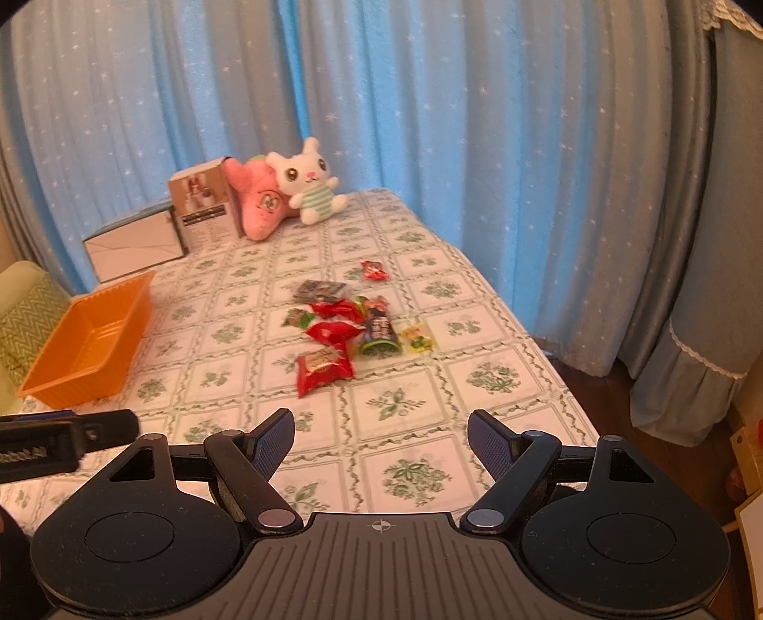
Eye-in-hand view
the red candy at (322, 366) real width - 3.6 cm
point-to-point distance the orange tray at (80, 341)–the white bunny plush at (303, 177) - 55.8 cm
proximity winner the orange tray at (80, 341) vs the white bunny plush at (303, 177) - The orange tray
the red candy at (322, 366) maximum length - 5.8 cm
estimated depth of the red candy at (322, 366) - 35.5 cm
